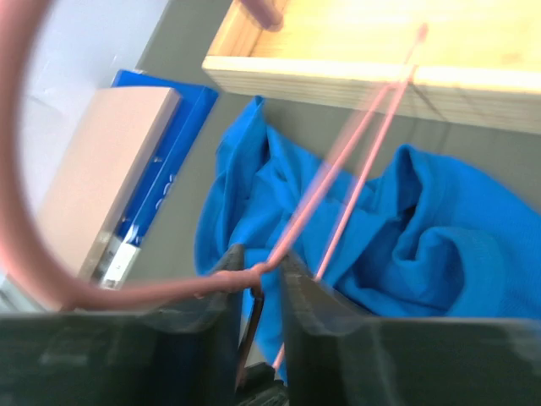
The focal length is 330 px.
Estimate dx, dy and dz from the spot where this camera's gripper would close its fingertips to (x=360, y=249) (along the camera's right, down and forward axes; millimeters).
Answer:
(68, 11, 87)

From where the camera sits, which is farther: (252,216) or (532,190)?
(252,216)

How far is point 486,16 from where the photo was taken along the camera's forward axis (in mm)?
282

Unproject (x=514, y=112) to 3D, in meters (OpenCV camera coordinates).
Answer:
(0.172, -0.065, 0.231)

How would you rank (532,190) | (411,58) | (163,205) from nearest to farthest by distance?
(532,190), (411,58), (163,205)

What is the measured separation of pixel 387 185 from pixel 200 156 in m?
0.241

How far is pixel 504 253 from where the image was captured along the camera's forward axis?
211 millimetres

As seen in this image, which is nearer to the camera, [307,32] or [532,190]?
[532,190]

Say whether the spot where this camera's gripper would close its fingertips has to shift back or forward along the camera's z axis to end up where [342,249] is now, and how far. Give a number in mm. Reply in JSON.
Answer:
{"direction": "forward", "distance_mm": 88}

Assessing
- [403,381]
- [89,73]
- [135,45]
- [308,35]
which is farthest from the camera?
[135,45]

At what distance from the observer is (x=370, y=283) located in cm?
22.6

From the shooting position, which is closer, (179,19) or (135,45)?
(179,19)

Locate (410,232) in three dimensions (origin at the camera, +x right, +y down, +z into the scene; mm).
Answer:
(95, 18, 223)

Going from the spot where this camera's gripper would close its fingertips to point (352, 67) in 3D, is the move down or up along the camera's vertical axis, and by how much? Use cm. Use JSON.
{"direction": "up", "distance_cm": 13.6}

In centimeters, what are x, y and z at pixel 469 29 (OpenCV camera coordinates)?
(17.4, -15.4, 28.6)

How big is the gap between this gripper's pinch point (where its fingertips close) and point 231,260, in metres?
0.031

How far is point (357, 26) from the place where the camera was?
0.346m

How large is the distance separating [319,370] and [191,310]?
3.8 centimetres

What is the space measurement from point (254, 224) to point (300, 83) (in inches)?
5.65

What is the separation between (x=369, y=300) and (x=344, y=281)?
20 millimetres

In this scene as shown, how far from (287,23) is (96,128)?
333 millimetres

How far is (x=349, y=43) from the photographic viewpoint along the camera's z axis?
0.345 meters

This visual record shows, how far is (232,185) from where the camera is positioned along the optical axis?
318 millimetres

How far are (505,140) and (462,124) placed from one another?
0.033m

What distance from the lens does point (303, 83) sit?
1.042 feet

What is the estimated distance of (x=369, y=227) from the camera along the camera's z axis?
243 millimetres

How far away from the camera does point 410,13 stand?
320 millimetres
